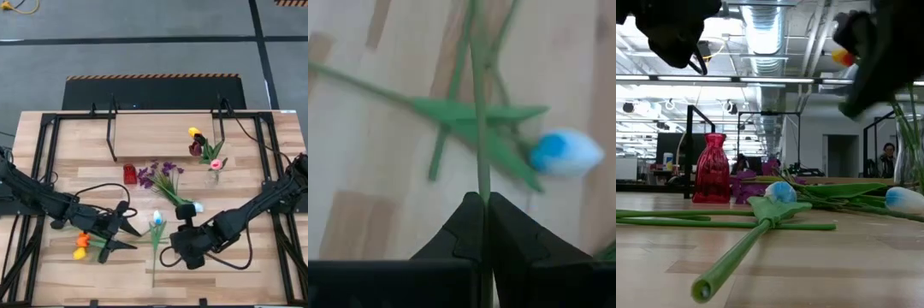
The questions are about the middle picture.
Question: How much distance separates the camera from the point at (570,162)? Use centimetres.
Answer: 19.1 centimetres

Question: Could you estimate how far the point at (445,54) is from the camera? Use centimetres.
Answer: 20.9 centimetres

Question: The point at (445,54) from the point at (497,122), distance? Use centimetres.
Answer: 6.5 centimetres

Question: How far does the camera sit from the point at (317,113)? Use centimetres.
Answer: 17.7 centimetres

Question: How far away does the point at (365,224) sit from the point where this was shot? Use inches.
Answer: 6.8 inches

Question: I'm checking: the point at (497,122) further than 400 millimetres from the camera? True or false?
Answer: False

